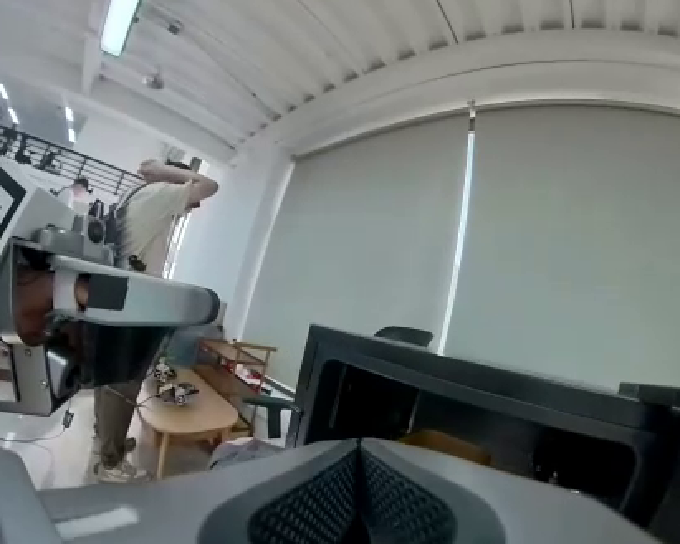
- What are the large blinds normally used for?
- They are used to block or soften light from windows.
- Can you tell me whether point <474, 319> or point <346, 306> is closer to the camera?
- Point <474, 319>
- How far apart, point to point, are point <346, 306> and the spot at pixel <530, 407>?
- 1.44 metres
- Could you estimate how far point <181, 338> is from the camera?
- 1.79 metres
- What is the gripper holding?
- Nothing visible
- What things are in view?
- People, wooden table, window blinds, ceiling lights, robot arm, black open-fronted box
